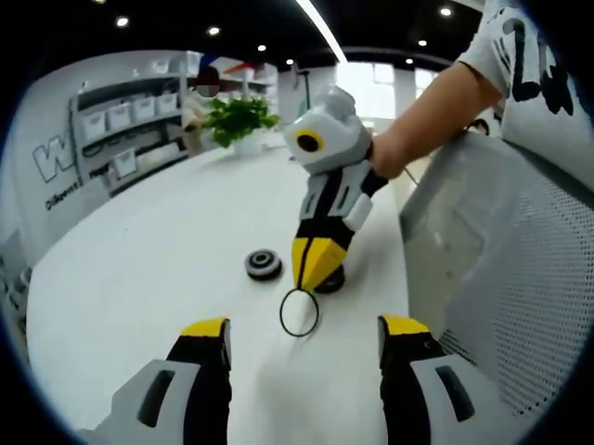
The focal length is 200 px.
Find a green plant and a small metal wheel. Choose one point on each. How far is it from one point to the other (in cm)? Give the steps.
Green plant: at (234, 120), depth ≈ 72.2 cm
Small metal wheel: at (263, 263), depth ≈ 22.1 cm
Gap across the image ≈ 56.0 cm
Depth gap = 72.2 - 22.1 = 50.1 cm
Total distance = sqrt(gap across the image^2 + depth gap^2) = sqrt(56.0^2 + 50.1^2) = 75.1 cm
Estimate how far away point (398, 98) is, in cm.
375.4
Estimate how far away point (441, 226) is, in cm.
23.9
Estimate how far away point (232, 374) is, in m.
0.13
